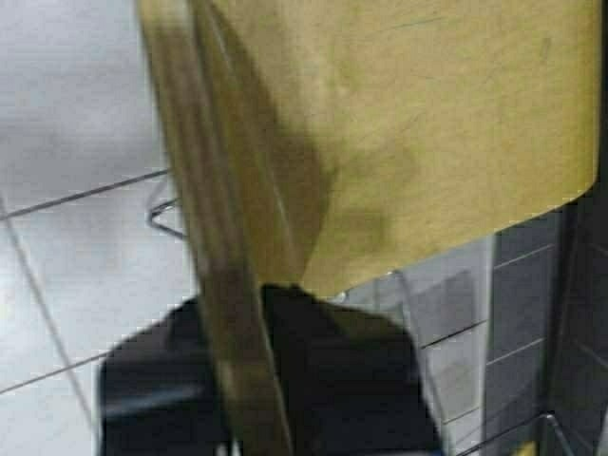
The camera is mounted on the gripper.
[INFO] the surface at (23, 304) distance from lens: 34.1 in
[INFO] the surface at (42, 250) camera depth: 33.4 in
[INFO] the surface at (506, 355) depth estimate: 51.4 in
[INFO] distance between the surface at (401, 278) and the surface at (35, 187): 23.7 in
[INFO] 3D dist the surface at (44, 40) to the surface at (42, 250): 10.8 in
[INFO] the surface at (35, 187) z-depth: 31.9 in
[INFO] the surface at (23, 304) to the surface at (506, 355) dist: 36.6 in
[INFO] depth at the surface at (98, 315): 36.1 in
